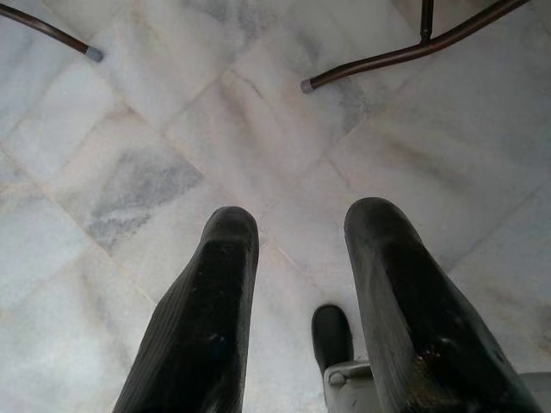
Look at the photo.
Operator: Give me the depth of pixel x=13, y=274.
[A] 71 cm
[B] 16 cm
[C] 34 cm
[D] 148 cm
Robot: A
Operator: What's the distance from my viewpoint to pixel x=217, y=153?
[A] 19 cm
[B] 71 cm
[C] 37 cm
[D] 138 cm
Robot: B
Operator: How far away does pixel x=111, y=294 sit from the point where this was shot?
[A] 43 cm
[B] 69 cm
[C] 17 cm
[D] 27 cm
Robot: B
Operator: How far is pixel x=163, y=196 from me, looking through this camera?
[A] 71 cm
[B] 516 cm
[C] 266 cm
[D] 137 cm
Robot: A
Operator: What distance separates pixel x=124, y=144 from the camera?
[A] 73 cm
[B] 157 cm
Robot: A
